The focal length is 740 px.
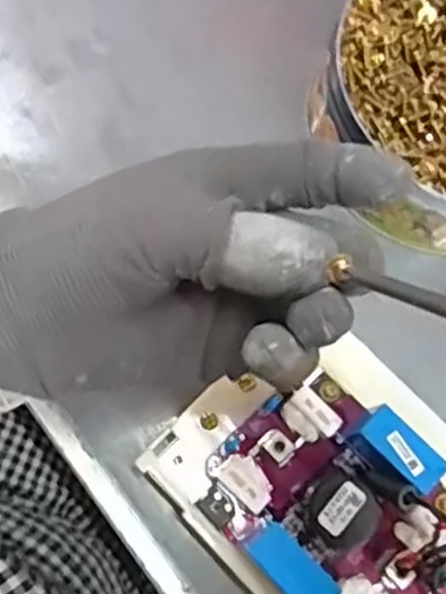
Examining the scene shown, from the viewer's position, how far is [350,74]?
1.172 feet

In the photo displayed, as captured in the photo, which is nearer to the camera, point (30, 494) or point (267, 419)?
point (267, 419)

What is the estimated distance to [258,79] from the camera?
416 millimetres

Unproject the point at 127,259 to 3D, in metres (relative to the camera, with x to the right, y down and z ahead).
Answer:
(-0.029, -0.012, 0.222)

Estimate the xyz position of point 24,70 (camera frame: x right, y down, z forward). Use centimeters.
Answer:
(-10.8, -12.4, 39.2)

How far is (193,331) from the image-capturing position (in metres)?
0.247

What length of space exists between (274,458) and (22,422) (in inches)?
9.84

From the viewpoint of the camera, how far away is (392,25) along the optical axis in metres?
0.365

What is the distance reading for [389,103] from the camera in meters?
0.361

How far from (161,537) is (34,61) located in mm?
256

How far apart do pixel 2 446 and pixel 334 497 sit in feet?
0.906

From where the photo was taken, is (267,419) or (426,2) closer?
(267,419)

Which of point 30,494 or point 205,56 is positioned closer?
point 205,56

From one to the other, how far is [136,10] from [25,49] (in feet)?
0.219

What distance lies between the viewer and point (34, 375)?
0.246m

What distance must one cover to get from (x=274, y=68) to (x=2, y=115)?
0.153m

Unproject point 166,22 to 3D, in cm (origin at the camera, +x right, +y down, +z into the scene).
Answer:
(-3.2, -15.6, 41.1)

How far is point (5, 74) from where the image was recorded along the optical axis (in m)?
0.388

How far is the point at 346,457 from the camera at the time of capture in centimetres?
32.7

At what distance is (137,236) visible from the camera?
21.9cm

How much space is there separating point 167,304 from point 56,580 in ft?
0.891

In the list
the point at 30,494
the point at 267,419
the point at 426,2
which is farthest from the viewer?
the point at 30,494

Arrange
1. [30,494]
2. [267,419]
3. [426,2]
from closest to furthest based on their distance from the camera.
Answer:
[267,419], [426,2], [30,494]
